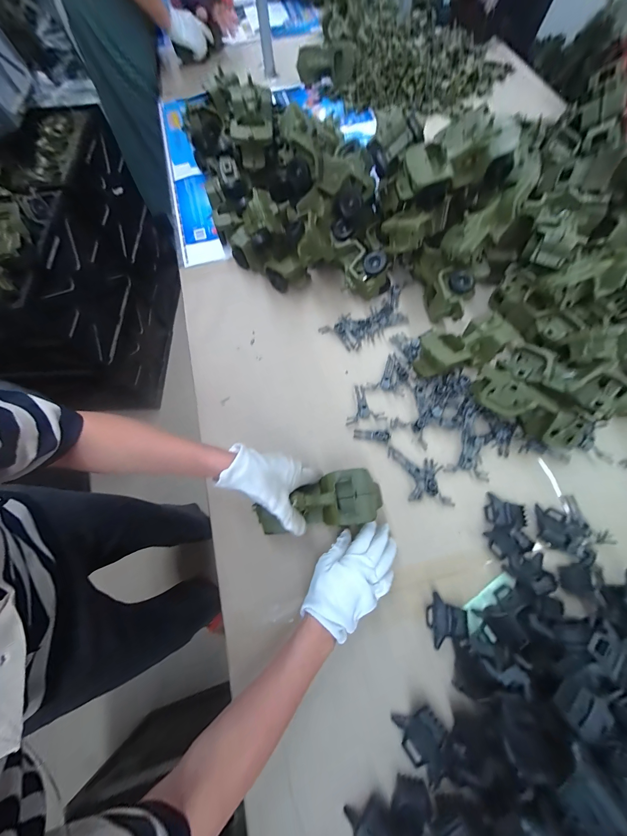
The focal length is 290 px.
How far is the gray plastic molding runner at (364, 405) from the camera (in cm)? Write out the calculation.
Opposite edges: (356, 385), (356, 424)
True size ~ 7.3 cm
Size in pixels = 424 - 385 = 39 px
Distance = focal length * true size / size in pixels = 290 * 7.3 / 39 = 54.3 cm
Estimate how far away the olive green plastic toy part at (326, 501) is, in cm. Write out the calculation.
Opposite edges: (264, 533), (378, 484)
True size ~ 18.8 cm
Size in pixels = sqrt((378 - 264)**2 + (533 - 484)**2) = 124 px
Distance = focal length * true size / size in pixels = 290 * 18.8 / 124 = 44.0 cm
